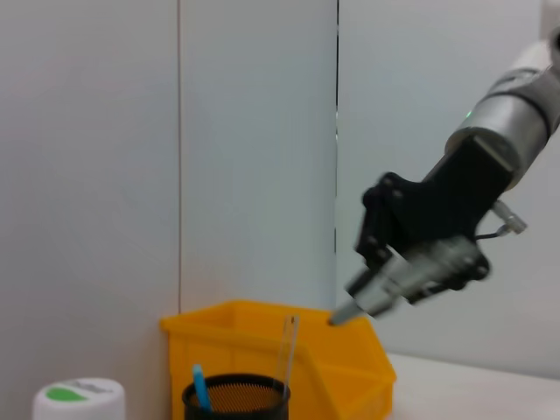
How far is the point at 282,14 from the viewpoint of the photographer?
2.553 ft

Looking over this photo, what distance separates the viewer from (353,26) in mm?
919

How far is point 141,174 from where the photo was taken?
54.7 centimetres

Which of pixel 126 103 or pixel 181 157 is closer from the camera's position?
pixel 126 103

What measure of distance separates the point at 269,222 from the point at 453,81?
36.6 centimetres

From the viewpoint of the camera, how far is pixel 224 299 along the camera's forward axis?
67.3cm

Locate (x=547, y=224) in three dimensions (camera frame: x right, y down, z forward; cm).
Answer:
(39.4, 1.8, 77.7)

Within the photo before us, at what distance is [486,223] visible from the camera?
2.695 ft

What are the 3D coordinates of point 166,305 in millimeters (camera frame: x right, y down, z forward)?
(-117, 102, 582)

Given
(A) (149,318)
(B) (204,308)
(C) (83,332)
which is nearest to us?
(C) (83,332)

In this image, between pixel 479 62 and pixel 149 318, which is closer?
pixel 149 318

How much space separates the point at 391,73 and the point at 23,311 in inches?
26.59

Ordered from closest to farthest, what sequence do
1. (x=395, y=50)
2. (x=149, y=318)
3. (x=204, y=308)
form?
(x=149, y=318) → (x=204, y=308) → (x=395, y=50)

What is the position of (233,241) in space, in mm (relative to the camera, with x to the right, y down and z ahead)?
(-53, 39, 688)

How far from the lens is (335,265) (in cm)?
95.1

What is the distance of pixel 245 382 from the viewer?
1.448 feet

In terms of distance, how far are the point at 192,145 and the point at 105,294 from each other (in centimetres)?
19.8

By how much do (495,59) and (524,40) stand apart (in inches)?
1.75

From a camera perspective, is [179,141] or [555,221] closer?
[179,141]

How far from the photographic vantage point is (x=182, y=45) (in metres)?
0.597

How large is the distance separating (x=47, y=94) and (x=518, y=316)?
70.1 centimetres

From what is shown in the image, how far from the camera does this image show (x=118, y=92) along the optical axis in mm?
520

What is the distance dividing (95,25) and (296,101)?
15.02 inches
